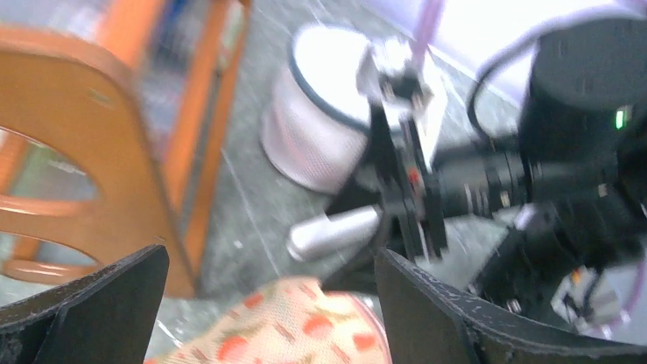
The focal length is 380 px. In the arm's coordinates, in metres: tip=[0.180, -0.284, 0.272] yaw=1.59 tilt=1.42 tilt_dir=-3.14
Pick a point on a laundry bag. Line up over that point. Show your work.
Laundry bag: pixel (284, 357)
Going straight down, the gripper lands at: (251, 355)
Error right in the picture ≈ 0.030 m
Error up in the picture ≈ -0.002 m
Picture right, in the arm's axes = (cos(yaw), sin(yaw)) = (cos(1.59), sin(1.59)) = (-0.019, 1.000)
Picture up, in the arm's axes = (-sin(yaw), cos(yaw)) = (-1.000, -0.019)
Move = error right · picture right + error up · picture up = 0.030 · (-0.019, 1.000) + (-0.002) · (-1.000, -0.019) = (0.001, 0.030) m
Goal = tip + move = (0.180, -0.284) + (0.001, 0.030) = (0.181, -0.254) m
Distance to move = √(0.001² + 0.030²) = 0.030 m
Lined up before the move (within 0.02 m)? 0.030 ≥ 0.02, so no
